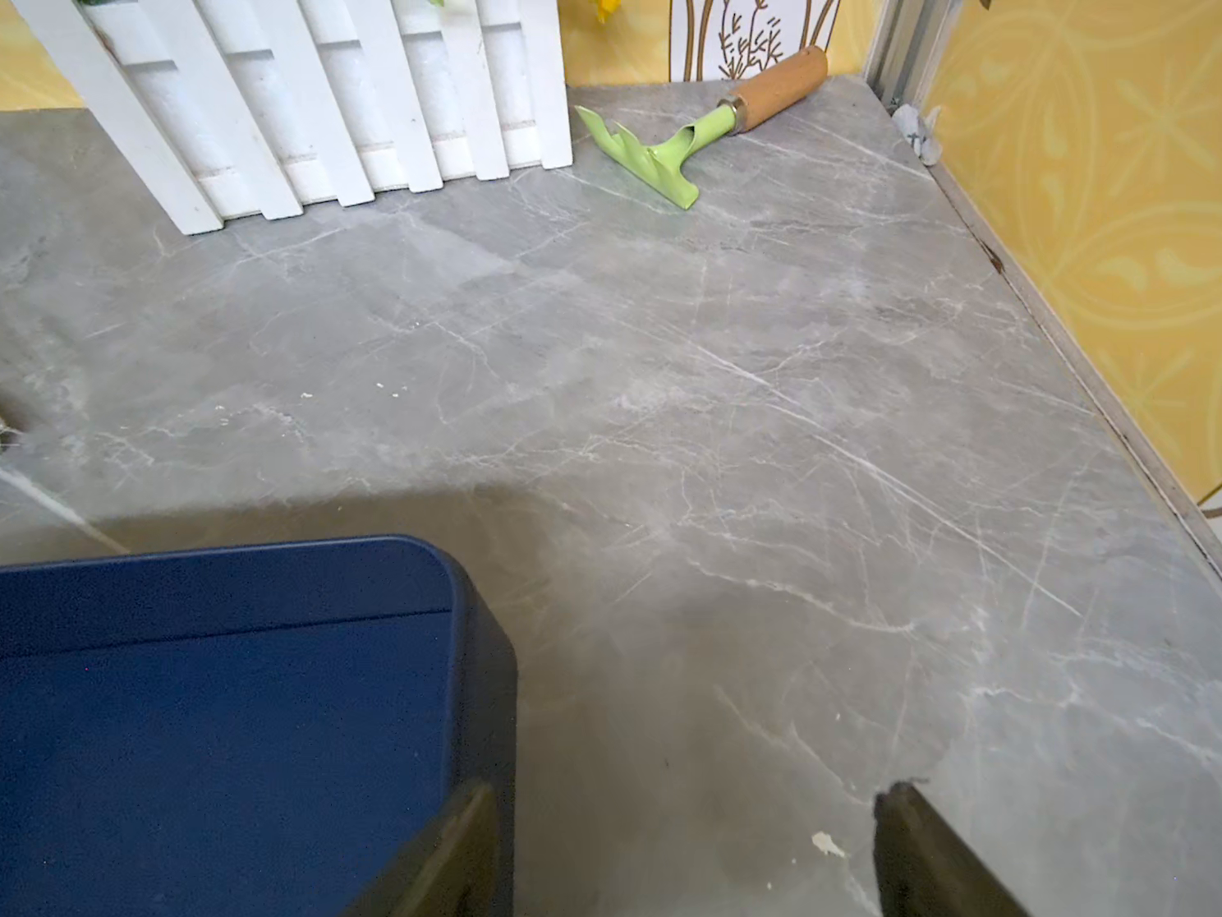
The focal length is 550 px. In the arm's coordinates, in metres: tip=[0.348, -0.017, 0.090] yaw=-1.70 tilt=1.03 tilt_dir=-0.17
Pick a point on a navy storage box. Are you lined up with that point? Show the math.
Navy storage box: pixel (171, 725)
Going straight down, the gripper lands at: (653, 836)
Gap right in the image ≈ -0.150 m
Gap up in the image ≈ 0.026 m
Image right, in the arm's axes = (cos(yaw), sin(yaw)) = (cos(-1.70), sin(-1.70)) = (-0.129, -0.992)
Image up, in the arm's axes = (-sin(yaw), cos(yaw)) = (0.992, -0.129)
Move = gap right · image right + gap up · image up = -0.150 · (-0.129, -0.992) + 0.026 · (0.992, -0.129) = (0.045, 0.145) m
Goal = tip + move = (0.348, -0.017) + (0.045, 0.145) = (0.393, 0.128) m
Length of the move = √(0.045² + 0.145²) = 0.152 m
Lined up (within 0.02 m)? 0.152 ≥ 0.02, so no
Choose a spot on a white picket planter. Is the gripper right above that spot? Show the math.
White picket planter: pixel (316, 110)
Going straight down, the gripper lands at: (653, 836)
Gap right in the image ≈ -0.168 m
Gap up in the image ≈ 0.275 m
Image right, in the arm's axes = (cos(yaw), sin(yaw)) = (cos(-1.70), sin(-1.70)) = (-0.129, -0.992)
Image up, in the arm's axes = (-sin(yaw), cos(yaw)) = (0.992, -0.129)
Move = gap right · image right + gap up · image up = -0.168 · (-0.129, -0.992) + 0.275 · (0.992, -0.129) = (0.294, 0.131) m
Goal = tip + move = (0.348, -0.017) + (0.294, 0.131) = (0.642, 0.114) m
Length of the move = √(0.294² + 0.131²) = 0.322 m
Lined up (within 0.02 m)? 0.322 ≥ 0.02, so no
